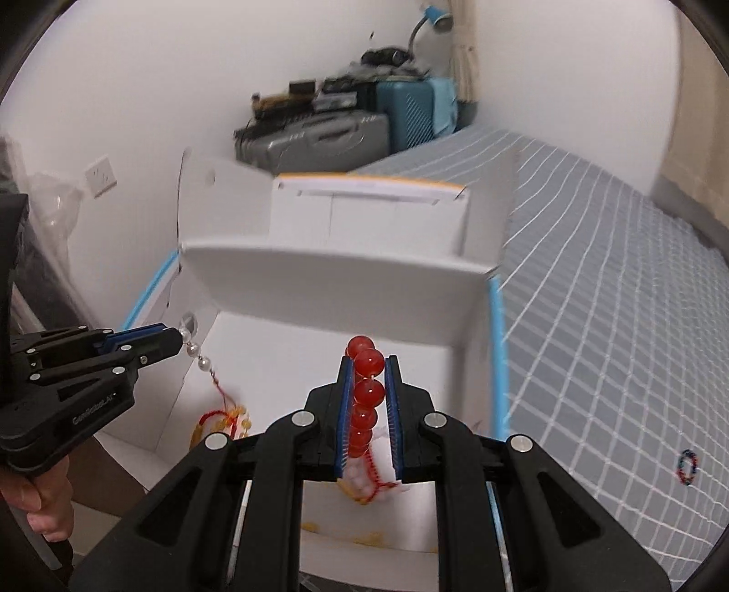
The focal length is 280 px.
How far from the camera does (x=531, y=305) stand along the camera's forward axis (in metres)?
0.367

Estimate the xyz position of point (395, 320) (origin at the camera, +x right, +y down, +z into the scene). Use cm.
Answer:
(2.4, 2.5, 29.1)

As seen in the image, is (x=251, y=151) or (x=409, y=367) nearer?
(x=409, y=367)

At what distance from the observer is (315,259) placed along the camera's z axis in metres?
0.249

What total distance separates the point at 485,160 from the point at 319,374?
2.741 ft

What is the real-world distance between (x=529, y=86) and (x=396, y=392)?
1.257m

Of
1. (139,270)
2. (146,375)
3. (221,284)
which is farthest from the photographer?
(139,270)

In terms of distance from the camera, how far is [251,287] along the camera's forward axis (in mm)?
298

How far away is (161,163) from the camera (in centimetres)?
57.6

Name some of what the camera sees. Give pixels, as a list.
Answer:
- small dark bracelet (687, 466)
- red bracelet (367, 391)
- grey checked bedspread (614, 318)

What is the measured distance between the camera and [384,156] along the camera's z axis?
2.797 feet

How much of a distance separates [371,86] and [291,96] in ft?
0.904

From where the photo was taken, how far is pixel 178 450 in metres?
0.227

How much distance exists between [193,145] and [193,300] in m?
0.639

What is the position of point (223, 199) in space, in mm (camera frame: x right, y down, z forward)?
(-210, -136, 338)

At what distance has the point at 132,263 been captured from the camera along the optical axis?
2.121 feet

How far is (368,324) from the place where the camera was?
1.001 feet

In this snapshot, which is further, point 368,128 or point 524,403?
point 368,128
